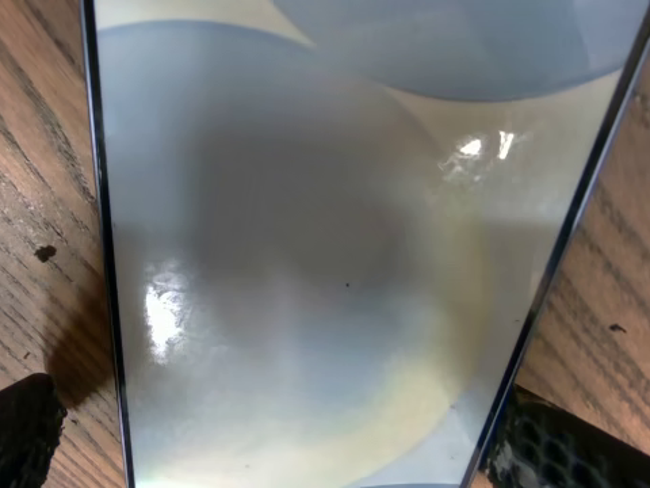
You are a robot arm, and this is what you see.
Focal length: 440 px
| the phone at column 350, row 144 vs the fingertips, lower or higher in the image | higher |
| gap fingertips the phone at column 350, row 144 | 2 inches |
